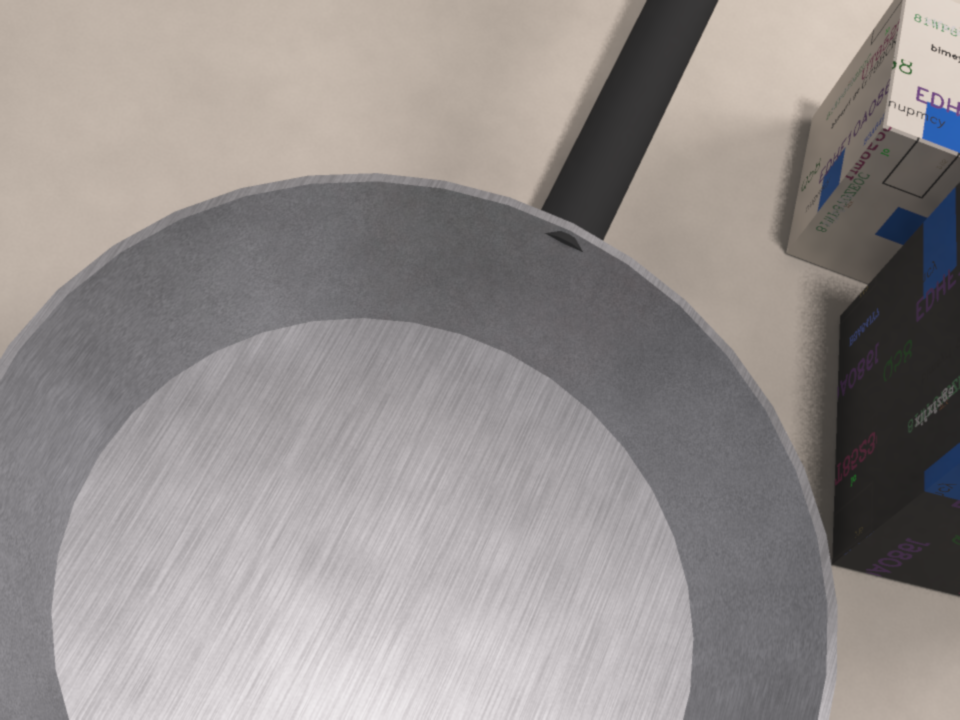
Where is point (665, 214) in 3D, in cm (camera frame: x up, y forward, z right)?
(5.2, 50.9, 6.6)

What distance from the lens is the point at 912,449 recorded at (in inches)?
16.52

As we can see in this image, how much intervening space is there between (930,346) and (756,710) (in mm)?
119

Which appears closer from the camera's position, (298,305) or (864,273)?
(298,305)

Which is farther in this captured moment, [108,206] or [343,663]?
[108,206]

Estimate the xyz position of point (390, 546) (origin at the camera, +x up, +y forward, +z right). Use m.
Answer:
(-0.055, 0.421, -0.026)

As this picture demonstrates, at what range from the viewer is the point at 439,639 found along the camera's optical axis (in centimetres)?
41.1

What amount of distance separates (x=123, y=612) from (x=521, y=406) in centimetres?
13.7

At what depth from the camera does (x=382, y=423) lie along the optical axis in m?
0.439

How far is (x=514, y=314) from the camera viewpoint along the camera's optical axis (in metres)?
0.455

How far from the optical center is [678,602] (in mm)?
434

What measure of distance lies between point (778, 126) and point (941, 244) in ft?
0.399

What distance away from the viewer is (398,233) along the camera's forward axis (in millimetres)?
441

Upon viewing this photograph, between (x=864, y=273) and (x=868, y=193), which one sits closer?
(x=868, y=193)

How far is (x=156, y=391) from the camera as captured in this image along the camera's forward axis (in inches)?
16.80

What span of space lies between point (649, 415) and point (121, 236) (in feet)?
0.577

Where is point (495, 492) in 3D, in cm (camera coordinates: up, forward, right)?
(-4.0, 43.7, 0.5)

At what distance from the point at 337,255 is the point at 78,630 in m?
0.134

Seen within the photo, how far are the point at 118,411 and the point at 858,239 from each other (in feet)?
0.838

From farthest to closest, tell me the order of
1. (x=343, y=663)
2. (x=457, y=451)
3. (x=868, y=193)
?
1. (x=868, y=193)
2. (x=457, y=451)
3. (x=343, y=663)

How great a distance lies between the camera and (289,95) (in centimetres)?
49.5

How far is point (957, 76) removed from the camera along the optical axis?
18.38 inches

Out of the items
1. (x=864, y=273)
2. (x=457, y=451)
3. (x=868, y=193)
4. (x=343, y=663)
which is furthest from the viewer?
(x=864, y=273)
